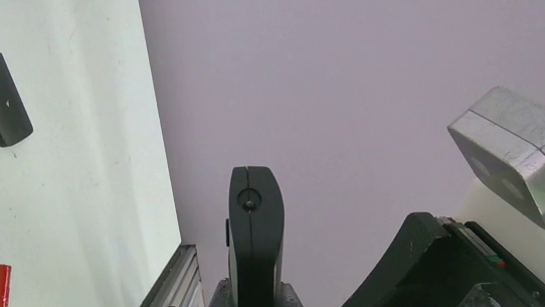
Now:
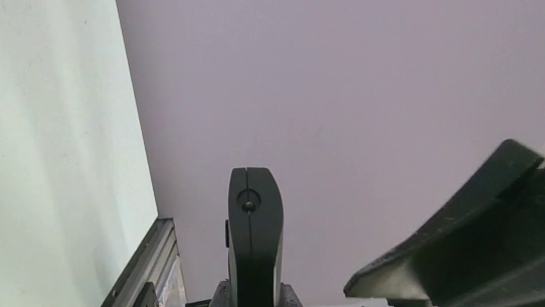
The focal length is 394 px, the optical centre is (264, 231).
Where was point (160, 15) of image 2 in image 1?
[186, 54]
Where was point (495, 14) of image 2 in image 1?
[509, 45]
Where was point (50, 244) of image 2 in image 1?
[82, 266]
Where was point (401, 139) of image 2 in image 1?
[420, 166]
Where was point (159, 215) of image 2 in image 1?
[182, 242]
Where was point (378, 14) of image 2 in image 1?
[394, 48]
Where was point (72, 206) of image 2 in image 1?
[102, 232]
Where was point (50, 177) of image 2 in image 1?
[84, 204]
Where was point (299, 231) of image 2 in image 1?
[319, 257]
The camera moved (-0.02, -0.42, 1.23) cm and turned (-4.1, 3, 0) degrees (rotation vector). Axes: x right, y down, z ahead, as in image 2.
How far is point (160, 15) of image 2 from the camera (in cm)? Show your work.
Same point in image 1: (186, 54)
Lens distortion: small
With the camera's turn undone = (186, 54) rotated by (4.1, -3, 0) degrees = (161, 16)
Shift in x = 161 - 160 = 1 px, too small to triangulate
Depth ≈ 61.4 cm
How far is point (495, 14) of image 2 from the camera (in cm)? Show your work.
Same point in image 1: (509, 45)
Lens distortion: small
With the camera's turn undone = (509, 45) rotated by (4.1, -3, 0) degrees = (490, 16)
Shift in x = 490 - 495 = -5 px, too small to triangulate
Depth ≈ 61.5 cm
